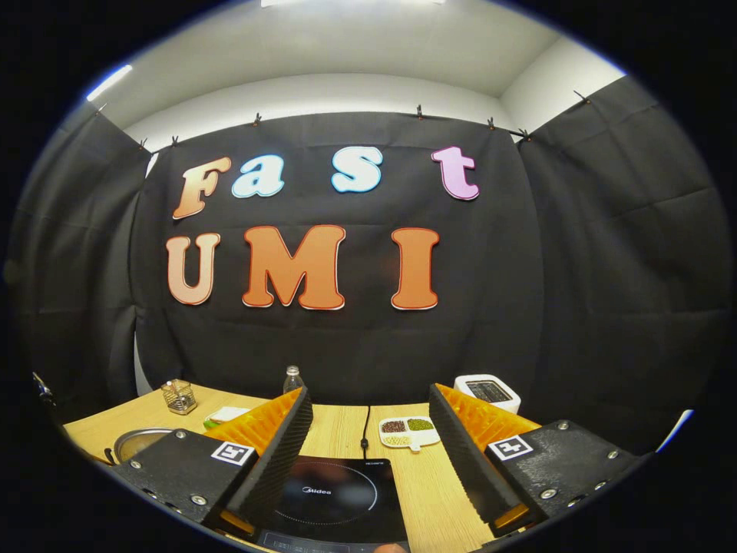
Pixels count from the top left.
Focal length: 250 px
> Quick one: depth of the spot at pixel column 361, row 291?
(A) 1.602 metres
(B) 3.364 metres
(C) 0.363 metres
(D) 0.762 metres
(D) 0.762 metres
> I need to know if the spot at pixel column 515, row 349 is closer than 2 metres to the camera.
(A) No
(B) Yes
(B) Yes
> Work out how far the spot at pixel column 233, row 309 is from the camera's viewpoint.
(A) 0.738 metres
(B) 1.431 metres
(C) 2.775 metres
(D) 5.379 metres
(A) 0.738 metres
